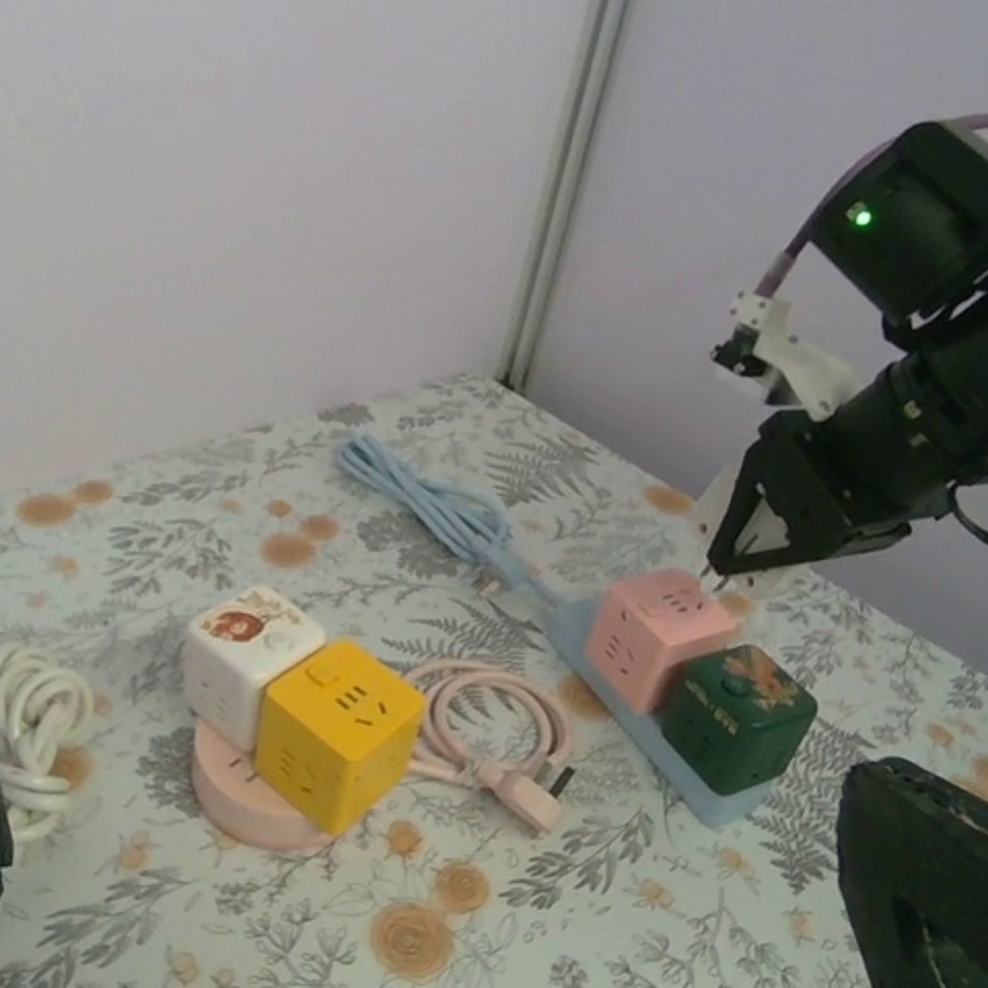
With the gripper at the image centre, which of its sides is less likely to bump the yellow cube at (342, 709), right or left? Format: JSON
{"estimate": "right"}
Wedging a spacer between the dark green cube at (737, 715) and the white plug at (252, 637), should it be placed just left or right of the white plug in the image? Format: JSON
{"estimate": "right"}
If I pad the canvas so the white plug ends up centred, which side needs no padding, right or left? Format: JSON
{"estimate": "right"}
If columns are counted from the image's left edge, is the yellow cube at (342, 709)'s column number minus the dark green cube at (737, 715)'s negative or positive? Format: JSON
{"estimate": "negative"}
